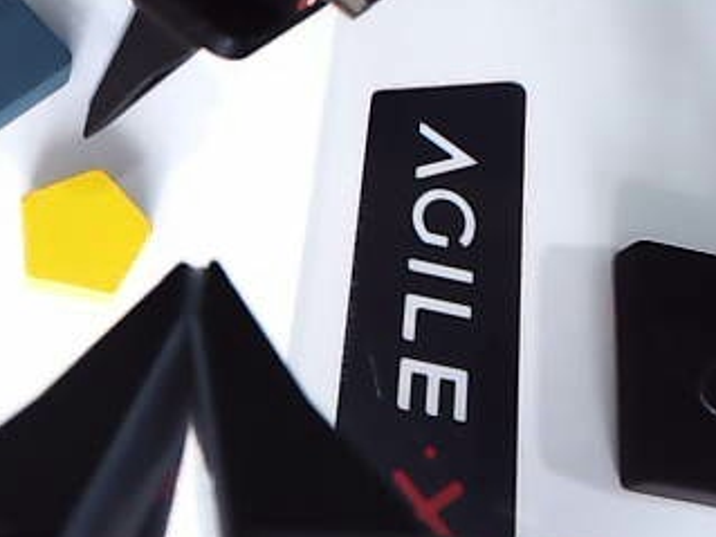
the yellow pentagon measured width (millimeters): 43
